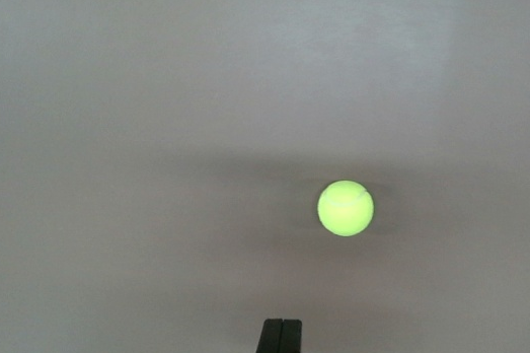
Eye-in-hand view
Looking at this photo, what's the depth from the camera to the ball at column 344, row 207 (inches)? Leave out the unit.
17.0
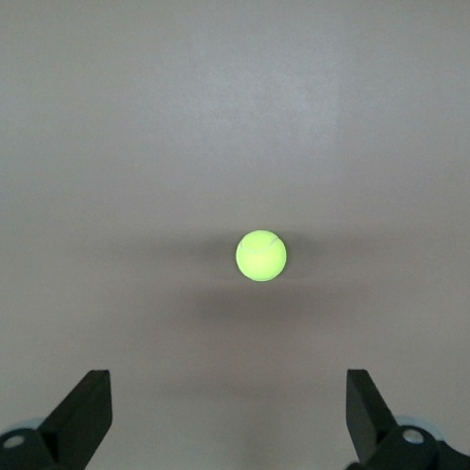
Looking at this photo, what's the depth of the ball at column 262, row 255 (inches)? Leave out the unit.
19.2
